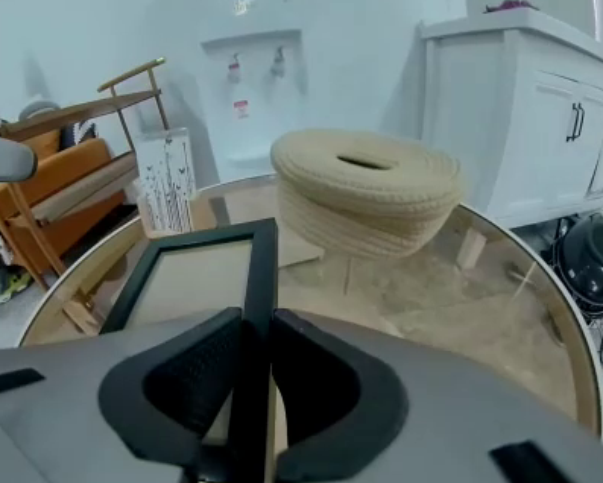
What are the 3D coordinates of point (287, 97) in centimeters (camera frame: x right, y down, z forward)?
(-2.4, -35.8, 50.6)

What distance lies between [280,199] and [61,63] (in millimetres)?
1455

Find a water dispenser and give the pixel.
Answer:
(242, 44)

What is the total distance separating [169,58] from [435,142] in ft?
3.820

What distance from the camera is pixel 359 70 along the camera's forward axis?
29.26 inches

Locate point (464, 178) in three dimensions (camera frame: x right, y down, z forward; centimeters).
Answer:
(15.6, -5.3, 19.6)

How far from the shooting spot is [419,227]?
0.204m

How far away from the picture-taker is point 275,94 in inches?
19.52

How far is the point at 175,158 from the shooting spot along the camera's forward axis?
0.779 ft

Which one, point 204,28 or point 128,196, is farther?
point 128,196

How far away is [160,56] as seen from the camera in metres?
0.648

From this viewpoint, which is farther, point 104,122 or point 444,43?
point 104,122

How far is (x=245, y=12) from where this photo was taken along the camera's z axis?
341 millimetres

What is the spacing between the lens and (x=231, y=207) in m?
0.411

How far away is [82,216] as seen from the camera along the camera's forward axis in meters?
0.804

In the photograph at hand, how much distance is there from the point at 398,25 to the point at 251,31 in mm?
657

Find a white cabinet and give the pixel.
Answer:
(530,119)

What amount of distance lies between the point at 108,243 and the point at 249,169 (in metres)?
0.383

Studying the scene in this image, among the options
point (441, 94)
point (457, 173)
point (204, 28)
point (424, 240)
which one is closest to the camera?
point (457, 173)
